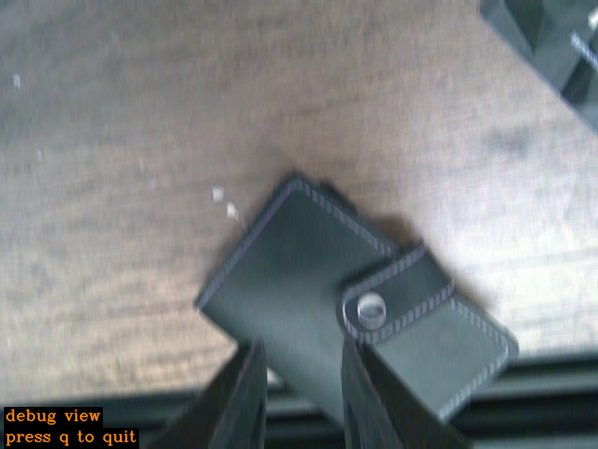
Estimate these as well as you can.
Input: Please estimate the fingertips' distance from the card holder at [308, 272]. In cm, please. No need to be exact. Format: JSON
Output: {"answer_cm": 4}
